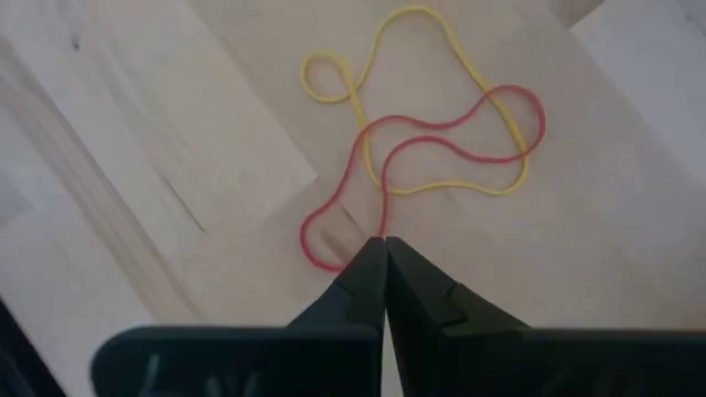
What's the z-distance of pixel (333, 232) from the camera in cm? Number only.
18.2

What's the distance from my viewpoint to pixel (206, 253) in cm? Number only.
18.8

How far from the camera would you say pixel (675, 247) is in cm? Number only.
16.6

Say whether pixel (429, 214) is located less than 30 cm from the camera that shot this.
yes

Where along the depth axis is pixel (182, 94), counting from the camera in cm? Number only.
19.1

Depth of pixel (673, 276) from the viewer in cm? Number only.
16.6

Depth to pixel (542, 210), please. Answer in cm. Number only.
17.2

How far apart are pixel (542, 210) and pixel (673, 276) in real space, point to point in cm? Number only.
6.6

